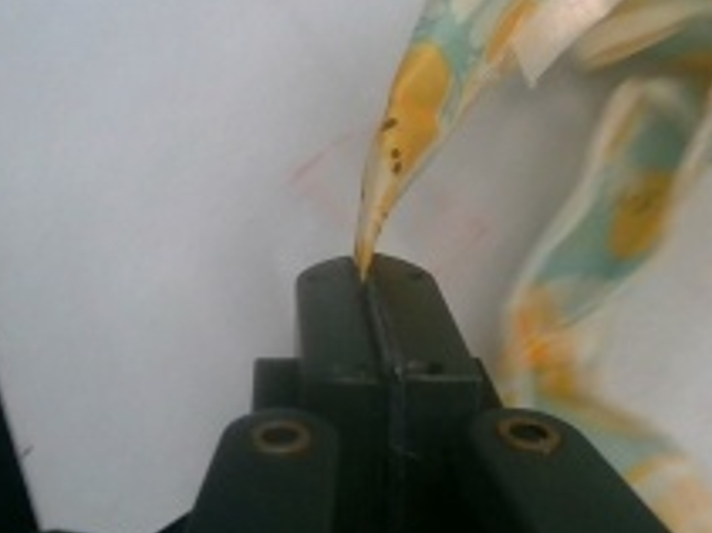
Q: Now determine: the spot at pixel x=156, y=268 or the bag strap near x=416, y=102, which is farther from the camera?
A: spot at pixel x=156, y=268
Q: Is the spot at pixel x=420, y=109 nearer the camera than the spot at pixel x=1, y=352, or is it the reverse?
A: spot at pixel x=420, y=109
Q: Estimate how far the spot at pixel x=156, y=268 lies from the bag strap near x=416, y=102 in the physical scene. Answer in centimeters. Number only.
A: 8.2
Q: Determine whether the spot at pixel x=602, y=511 is located at a distance greater than 10 cm from the camera.
A: no
Q: Quick one: depth of the spot at pixel x=325, y=291? Answer in centimeters. Number only.
A: 11.0
Q: Does the camera see the spot at pixel x=221, y=244 from a shorter distance than the spot at pixel x=541, y=430?
A: no
